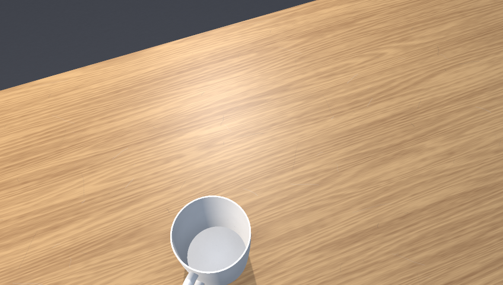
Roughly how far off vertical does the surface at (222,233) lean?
around 90°

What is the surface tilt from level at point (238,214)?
around 87°

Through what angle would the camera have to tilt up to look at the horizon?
around 59°

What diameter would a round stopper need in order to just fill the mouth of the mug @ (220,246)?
around 8 cm

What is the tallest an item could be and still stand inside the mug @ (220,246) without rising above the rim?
around 7 cm

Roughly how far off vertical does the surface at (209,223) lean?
around 6°

